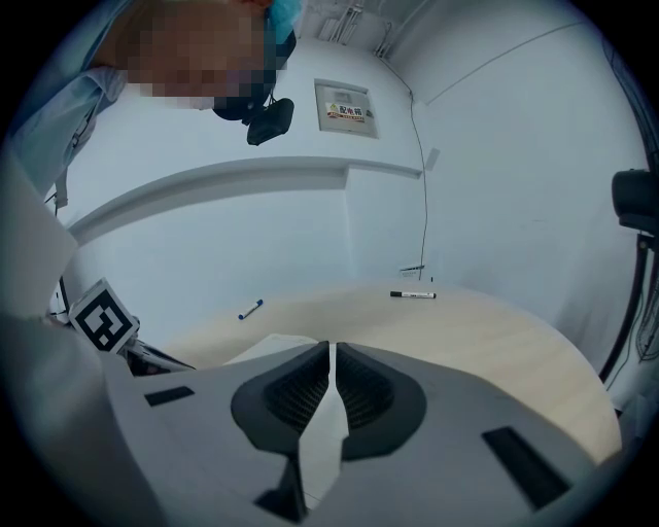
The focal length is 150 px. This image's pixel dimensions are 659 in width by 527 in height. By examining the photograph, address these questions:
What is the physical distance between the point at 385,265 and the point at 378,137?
3.228ft

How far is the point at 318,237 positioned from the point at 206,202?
0.779m

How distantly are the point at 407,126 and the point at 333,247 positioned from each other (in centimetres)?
128.5

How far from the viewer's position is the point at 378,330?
318mm

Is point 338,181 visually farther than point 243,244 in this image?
Yes

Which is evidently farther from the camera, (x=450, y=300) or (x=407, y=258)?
(x=407, y=258)

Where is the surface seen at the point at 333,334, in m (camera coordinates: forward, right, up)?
(0.328, -0.003, -0.158)

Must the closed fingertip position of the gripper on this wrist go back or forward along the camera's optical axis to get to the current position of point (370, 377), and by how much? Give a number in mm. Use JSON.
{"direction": "back", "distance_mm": 38}

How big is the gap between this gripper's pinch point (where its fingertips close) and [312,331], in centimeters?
26.5

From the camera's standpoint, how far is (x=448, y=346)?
0.737ft

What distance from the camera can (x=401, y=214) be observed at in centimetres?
113.0

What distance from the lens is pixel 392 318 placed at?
1.185 feet

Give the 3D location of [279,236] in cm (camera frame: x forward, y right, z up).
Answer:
(96.1, -35.6, 17.4)

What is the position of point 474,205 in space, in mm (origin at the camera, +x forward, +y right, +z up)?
(845, 996, 414)

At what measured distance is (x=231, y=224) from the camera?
84.9cm

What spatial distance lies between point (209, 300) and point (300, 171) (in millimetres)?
1055

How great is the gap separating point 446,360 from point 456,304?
247mm

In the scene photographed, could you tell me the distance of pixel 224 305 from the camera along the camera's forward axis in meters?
0.878

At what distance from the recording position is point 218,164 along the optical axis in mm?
663

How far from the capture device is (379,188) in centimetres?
105.6

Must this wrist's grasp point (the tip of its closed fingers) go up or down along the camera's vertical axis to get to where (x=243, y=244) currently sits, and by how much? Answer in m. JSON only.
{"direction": "up", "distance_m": 0.171}

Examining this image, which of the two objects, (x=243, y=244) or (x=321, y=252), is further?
(x=321, y=252)

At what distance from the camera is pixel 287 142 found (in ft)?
2.512

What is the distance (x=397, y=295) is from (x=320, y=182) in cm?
90.6

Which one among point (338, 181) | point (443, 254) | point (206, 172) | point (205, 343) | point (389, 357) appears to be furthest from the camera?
point (443, 254)

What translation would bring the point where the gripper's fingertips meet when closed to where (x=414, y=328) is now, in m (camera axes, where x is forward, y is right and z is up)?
(0.197, 0.182, -0.091)

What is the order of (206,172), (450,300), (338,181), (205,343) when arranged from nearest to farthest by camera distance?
(205,343) → (450,300) → (206,172) → (338,181)
